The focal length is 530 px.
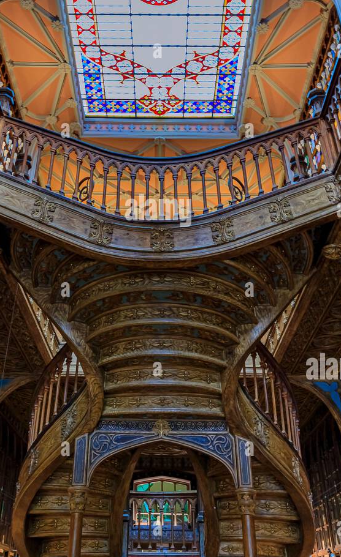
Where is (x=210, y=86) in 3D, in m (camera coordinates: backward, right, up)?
(-10.86, 0.85, 4.05)

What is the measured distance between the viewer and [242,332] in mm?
6258

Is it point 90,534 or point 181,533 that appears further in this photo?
point 181,533

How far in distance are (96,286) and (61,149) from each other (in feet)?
6.01

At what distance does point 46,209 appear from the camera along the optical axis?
557 cm

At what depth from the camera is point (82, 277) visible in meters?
6.11

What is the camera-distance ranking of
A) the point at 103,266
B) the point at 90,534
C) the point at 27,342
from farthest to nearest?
1. the point at 27,342
2. the point at 90,534
3. the point at 103,266

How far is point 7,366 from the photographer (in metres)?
9.81

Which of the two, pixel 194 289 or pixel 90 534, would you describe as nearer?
pixel 194 289

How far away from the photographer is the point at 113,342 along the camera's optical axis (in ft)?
21.2

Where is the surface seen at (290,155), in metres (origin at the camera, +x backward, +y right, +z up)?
(-6.43, 1.48, 1.53)

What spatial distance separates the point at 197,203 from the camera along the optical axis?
14196 mm

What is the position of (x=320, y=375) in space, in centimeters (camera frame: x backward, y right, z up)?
(-977, 271, -174)

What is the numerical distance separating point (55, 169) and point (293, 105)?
18.2ft

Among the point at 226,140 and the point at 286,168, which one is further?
the point at 226,140

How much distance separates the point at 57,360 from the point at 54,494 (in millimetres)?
1695

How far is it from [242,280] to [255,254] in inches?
13.4

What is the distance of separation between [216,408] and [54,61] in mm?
7393

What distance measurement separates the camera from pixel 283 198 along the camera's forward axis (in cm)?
561

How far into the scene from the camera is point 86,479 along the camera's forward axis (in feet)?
21.5

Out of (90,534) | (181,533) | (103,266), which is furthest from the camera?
(181,533)

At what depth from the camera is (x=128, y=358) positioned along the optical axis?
6333 mm

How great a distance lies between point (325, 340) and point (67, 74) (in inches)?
279
